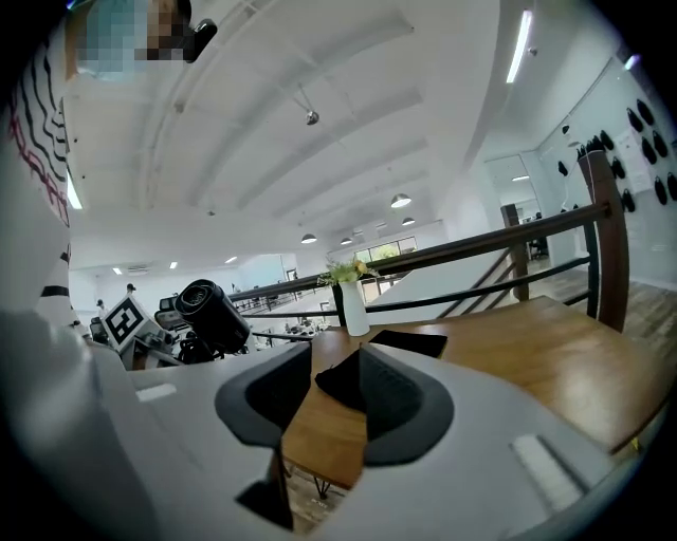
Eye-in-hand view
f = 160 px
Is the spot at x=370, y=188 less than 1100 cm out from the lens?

Yes

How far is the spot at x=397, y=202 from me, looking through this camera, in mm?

Approx. 3803 mm

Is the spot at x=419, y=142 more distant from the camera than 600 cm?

No

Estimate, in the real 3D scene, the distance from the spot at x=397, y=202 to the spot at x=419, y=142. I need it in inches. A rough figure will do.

Approx. 64 in

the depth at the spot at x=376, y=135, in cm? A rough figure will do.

Approx. 294 cm

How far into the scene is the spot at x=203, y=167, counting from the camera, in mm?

Approx. 2557 mm

